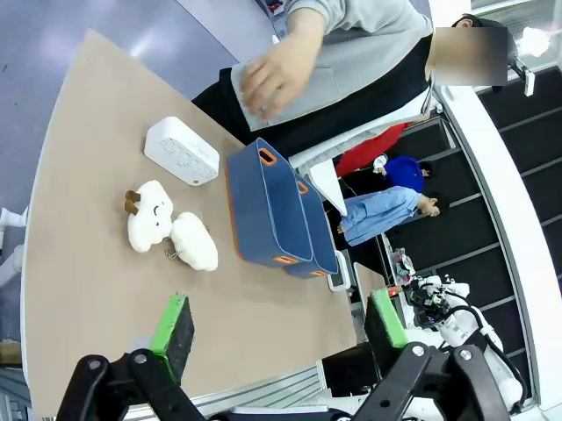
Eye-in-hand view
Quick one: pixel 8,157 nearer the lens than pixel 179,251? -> nope
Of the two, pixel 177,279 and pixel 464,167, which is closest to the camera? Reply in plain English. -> Comparing pixel 177,279 with pixel 464,167, the nearer to the camera is pixel 177,279.
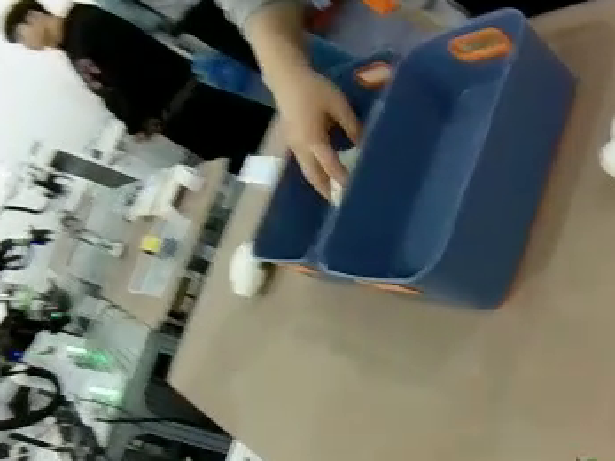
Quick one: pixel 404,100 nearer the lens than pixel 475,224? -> nope
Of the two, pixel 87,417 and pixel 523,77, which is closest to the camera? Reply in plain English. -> Comparing pixel 87,417 with pixel 523,77, the nearer to the camera is pixel 523,77.
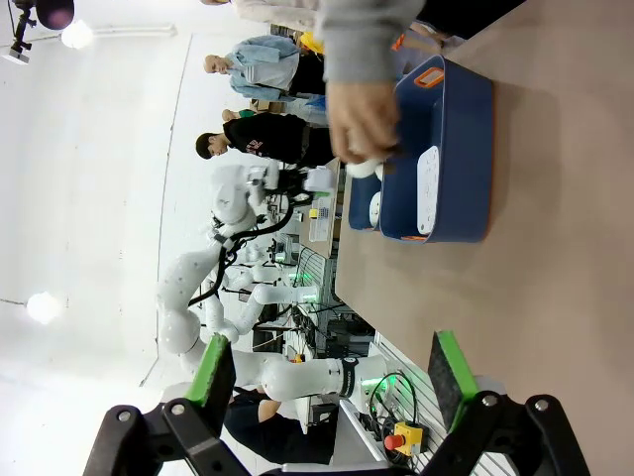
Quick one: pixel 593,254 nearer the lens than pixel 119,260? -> yep
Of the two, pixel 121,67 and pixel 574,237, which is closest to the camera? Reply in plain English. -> Comparing pixel 121,67 with pixel 574,237, the nearer to the camera is pixel 574,237.
